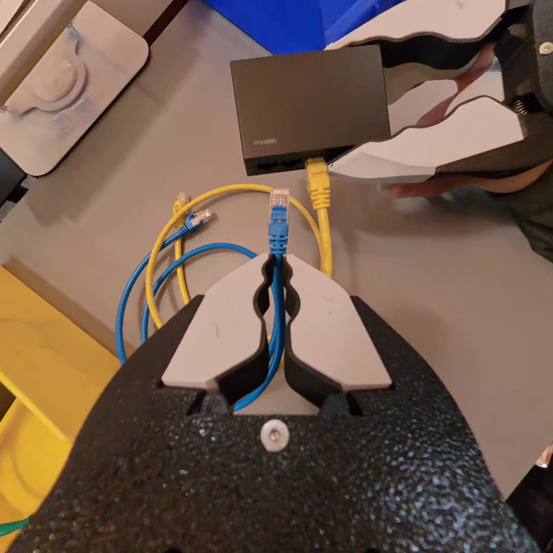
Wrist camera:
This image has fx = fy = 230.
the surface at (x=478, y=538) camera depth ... 37 millimetres
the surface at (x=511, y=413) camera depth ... 193 millimetres
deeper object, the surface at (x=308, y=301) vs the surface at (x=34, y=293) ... The surface at (x=34, y=293)
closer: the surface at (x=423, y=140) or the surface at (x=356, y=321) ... The surface at (x=356, y=321)
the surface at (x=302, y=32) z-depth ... 210 millimetres
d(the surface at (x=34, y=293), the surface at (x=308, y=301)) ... 338 millimetres
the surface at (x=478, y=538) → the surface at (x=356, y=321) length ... 52 millimetres
